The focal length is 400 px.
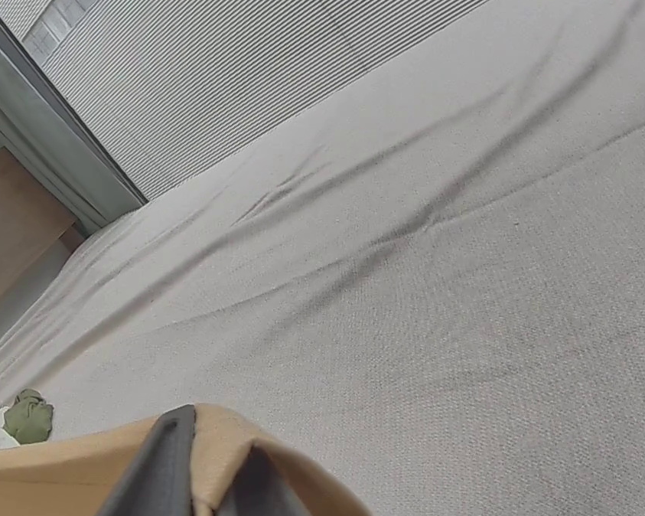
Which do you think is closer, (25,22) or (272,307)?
(272,307)

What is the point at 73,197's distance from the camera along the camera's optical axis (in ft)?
3.775

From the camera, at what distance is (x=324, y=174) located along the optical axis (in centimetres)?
54.3

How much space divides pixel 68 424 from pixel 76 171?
0.987 m

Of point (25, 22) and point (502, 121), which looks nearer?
point (502, 121)

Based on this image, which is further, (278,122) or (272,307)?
(278,122)

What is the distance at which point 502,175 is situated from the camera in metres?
0.332

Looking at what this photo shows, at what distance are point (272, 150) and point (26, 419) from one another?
648mm

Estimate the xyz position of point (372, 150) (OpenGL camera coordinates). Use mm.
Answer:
(69, 137, -518)

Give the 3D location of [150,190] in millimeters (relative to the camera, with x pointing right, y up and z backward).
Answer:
(-576, 225, -1248)

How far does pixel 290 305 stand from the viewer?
1.186ft

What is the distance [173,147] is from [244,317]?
37.48 inches

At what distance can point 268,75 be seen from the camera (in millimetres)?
1021

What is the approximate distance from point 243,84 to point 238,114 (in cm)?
8.9

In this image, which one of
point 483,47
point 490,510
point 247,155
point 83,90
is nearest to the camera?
point 490,510

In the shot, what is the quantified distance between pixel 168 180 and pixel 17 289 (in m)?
0.606

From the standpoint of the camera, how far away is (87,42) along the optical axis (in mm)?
970

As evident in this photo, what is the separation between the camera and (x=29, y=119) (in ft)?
3.139

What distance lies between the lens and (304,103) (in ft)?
3.481

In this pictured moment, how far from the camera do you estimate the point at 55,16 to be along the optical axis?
91.7 cm

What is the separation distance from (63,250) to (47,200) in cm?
18.9

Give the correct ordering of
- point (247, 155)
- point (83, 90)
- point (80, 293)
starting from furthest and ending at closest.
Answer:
point (83, 90)
point (247, 155)
point (80, 293)

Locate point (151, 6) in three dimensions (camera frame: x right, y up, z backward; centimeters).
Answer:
(-44.9, 71.0, -91.0)
